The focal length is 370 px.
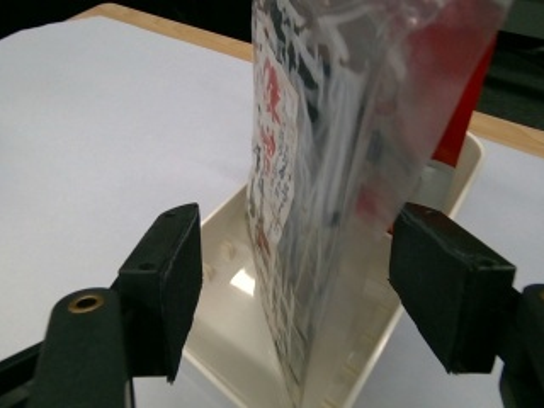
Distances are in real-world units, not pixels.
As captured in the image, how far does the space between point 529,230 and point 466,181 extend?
12.2 cm

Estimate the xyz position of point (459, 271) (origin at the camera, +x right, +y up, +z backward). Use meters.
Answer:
(0.036, -0.013, -0.072)

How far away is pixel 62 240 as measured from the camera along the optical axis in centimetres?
32.2

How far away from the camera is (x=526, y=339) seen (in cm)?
6.2

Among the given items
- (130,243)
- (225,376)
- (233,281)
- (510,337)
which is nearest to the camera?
(510,337)

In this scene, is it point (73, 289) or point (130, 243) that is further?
point (130, 243)

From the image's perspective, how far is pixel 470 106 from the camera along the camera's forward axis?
168 millimetres

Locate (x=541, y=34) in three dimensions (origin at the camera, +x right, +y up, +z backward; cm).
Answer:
(100.1, 62.9, -138.2)

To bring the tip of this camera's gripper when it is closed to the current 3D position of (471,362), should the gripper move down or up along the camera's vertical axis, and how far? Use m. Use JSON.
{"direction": "down", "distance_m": 0.025}

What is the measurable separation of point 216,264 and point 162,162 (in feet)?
0.491

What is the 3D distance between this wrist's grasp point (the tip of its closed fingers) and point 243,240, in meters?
0.201

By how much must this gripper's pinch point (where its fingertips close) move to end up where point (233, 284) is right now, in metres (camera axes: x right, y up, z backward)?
(-0.036, -0.056, -0.176)

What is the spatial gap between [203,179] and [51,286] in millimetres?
161

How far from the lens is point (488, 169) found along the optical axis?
1.225 ft

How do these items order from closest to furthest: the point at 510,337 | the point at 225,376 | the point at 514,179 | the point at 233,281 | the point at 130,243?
the point at 510,337, the point at 225,376, the point at 233,281, the point at 130,243, the point at 514,179

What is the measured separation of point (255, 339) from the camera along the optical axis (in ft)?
0.856

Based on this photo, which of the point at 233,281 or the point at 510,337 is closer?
the point at 510,337

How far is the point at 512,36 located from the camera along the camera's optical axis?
5.785 feet

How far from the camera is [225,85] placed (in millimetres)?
477

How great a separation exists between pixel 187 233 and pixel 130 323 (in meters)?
0.024

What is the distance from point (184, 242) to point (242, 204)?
21.1 centimetres

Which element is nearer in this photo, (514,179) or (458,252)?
(458,252)

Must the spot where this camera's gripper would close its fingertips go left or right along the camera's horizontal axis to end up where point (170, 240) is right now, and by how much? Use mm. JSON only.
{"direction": "left", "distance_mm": 29}

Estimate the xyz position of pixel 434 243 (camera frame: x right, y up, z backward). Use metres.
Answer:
(0.035, -0.009, -0.080)

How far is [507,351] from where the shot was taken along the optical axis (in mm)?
69

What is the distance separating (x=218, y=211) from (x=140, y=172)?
147 millimetres

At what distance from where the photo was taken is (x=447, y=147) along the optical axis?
18.0cm
